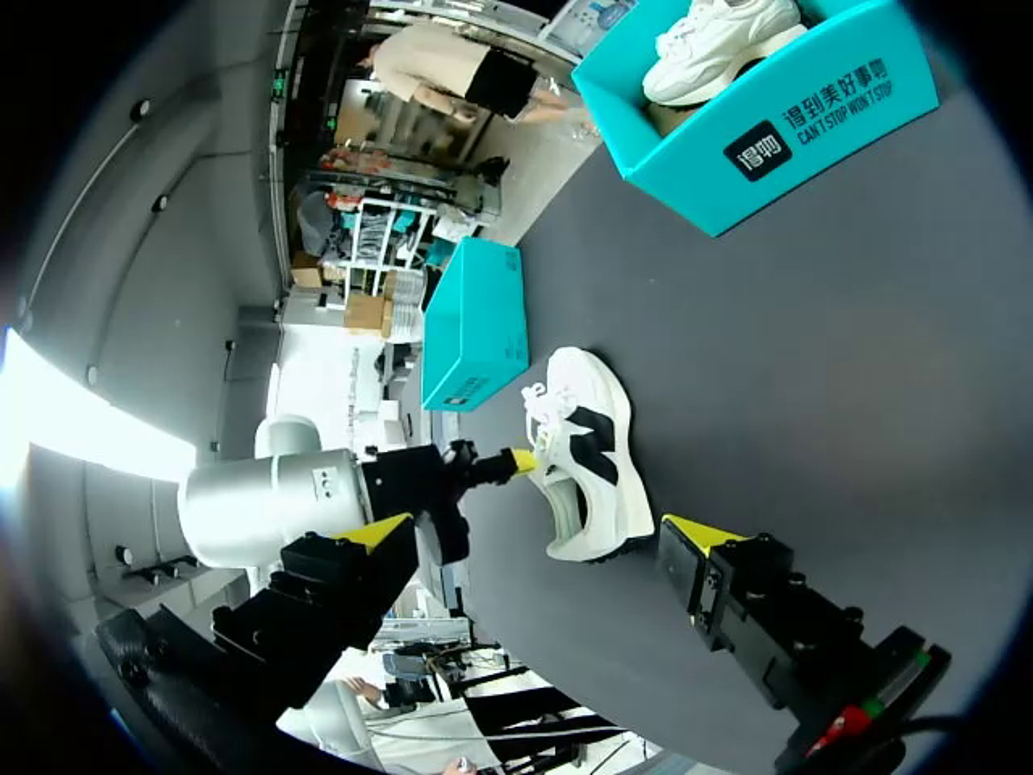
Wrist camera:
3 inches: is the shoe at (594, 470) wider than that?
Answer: Yes.
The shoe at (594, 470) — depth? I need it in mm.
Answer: 368 millimetres.
